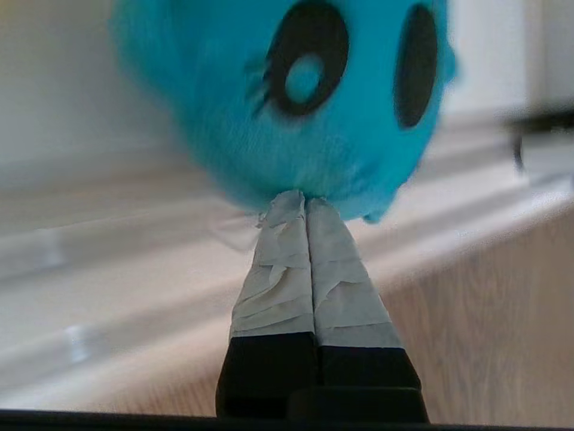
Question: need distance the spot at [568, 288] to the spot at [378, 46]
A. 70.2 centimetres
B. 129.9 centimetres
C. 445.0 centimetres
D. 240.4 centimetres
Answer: A

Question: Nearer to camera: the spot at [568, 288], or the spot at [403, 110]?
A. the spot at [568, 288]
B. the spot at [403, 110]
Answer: B

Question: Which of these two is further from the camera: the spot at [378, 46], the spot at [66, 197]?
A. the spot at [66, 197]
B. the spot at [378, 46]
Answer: A

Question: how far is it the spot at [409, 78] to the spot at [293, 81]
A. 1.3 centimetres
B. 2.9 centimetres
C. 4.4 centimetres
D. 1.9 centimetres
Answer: C

